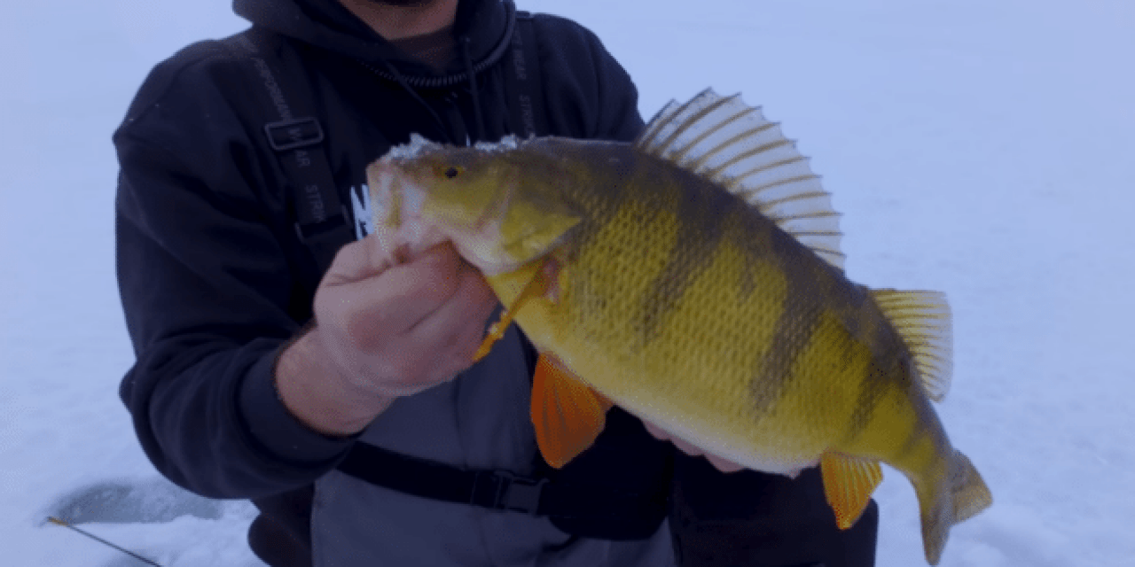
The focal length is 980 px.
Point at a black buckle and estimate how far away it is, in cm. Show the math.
Pixel: (506, 491)
Opposite edges: (473, 488), (540, 493)
Size in the image = √((540 - 473)² + (493 - 488)²) = 67 px
Actual size ≈ 5.5 cm
Depth = focal length × actual size / size in the image = 980 × 5.5 / 67 = 80.4 cm
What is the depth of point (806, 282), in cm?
63.7
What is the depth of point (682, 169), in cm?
62.9
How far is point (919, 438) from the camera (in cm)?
68.2
